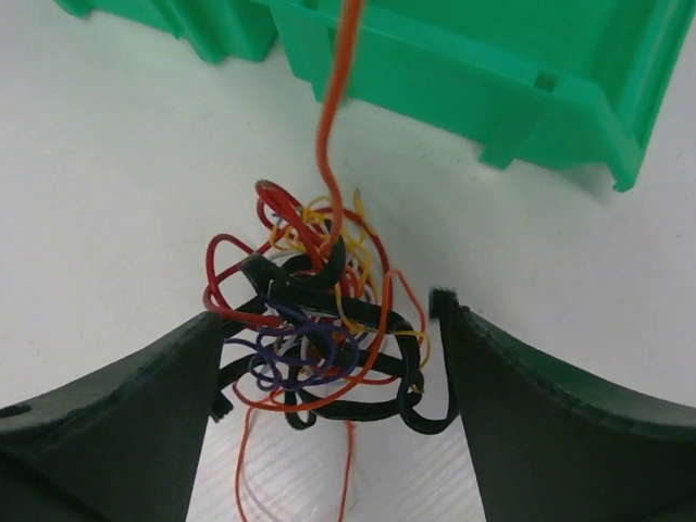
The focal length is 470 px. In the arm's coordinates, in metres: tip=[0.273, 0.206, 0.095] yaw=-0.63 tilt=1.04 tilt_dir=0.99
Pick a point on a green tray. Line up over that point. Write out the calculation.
Green tray: at (537, 75)
Where the gripper would land: (349, 328)
Gap right in the picture ≈ 0.070 m
Gap up in the picture ≈ 0.083 m
Picture right, in the arm's axes = (cos(yaw), sin(yaw)) = (cos(-0.63), sin(-0.63)) = (0.808, -0.589)
Picture up, in the arm's axes = (-sin(yaw), cos(yaw)) = (0.589, 0.808)
Move = gap right × picture right + gap up × picture up = 0.070 × (0.808, -0.589) + 0.083 × (0.589, 0.808) = (0.105, 0.026) m
New position = tip + move = (0.273, 0.206) + (0.105, 0.026) = (0.378, 0.232) m
Distance to move = √(0.105² + 0.026²) = 0.108 m
Lined up to begin with (within 0.02 m)? 0.108 ≥ 0.02, so no
